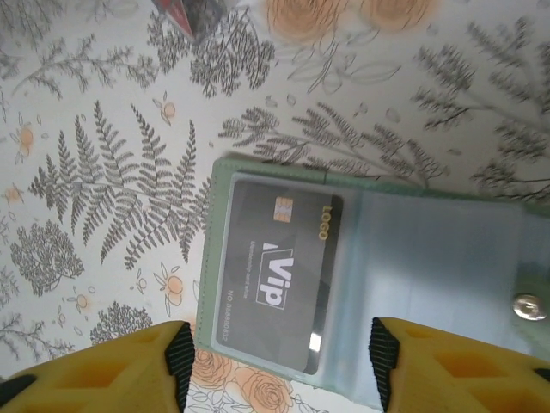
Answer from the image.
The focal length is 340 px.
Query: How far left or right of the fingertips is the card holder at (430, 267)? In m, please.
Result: Right 0.061 m
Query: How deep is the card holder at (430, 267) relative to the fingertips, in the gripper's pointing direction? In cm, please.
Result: 4.2 cm
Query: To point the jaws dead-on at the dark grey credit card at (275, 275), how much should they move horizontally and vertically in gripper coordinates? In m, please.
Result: Left 0.002 m, down 0.027 m
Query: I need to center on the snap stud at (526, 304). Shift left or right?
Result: Right
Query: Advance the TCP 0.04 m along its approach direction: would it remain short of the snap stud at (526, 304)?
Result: No
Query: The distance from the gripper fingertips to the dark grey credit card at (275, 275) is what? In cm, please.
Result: 6.9 cm
